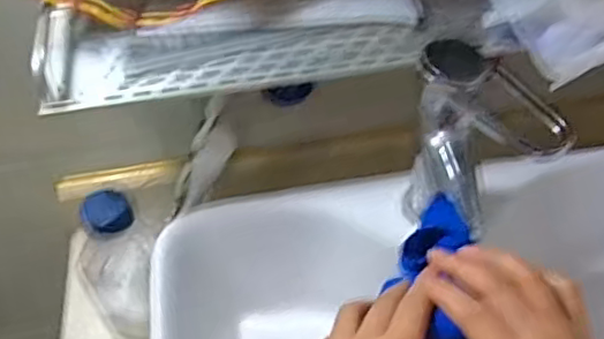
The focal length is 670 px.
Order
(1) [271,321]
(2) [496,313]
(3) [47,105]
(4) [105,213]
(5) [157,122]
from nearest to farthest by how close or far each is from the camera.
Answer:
(2) [496,313]
(3) [47,105]
(4) [105,213]
(1) [271,321]
(5) [157,122]

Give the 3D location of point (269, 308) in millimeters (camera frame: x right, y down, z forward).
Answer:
(-30, 125, 603)

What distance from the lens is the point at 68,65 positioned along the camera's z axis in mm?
503

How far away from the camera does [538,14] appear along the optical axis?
49.1 cm

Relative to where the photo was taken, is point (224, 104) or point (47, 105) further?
point (224, 104)

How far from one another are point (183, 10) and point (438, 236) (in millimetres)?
245

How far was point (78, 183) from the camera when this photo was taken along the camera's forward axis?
2.267 feet

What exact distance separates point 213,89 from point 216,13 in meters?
0.063

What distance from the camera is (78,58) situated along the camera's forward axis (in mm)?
507

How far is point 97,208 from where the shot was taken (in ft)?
1.736

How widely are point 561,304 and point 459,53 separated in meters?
0.173

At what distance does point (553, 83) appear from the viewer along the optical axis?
18.91 inches

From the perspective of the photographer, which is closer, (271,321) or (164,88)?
(164,88)

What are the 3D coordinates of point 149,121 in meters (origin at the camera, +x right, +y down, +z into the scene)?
(-0.180, -0.056, 0.797)

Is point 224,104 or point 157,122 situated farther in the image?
point 157,122

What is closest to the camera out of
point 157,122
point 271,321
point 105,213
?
point 105,213

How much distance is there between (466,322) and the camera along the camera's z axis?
361 mm

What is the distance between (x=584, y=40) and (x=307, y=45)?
0.677 feet

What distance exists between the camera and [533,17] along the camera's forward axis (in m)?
0.491

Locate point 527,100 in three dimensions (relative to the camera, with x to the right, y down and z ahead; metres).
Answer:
(0.142, -0.043, 0.418)

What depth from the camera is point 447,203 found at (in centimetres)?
41.8

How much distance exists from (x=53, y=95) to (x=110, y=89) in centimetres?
3.9

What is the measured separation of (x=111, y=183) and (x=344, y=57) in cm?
30.6
